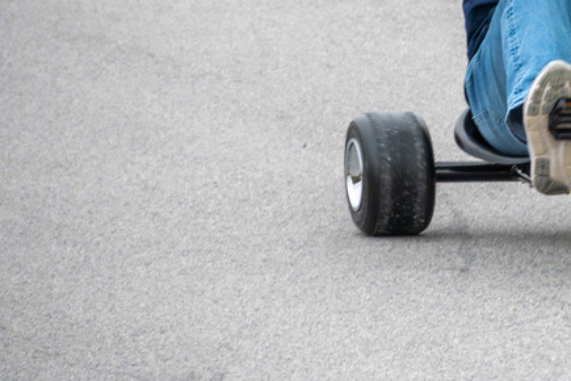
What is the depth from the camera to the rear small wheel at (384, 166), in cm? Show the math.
Edges: (388, 112), (388, 235)
Physical size across the line of sight ~ 25.7 cm
Apparent size = 235 - 112 = 123 px
Focal length ~ 11080 px
Depth = focal length * physical size / apparent size = 11080 * 25.7 / 123 = 2315.1 cm
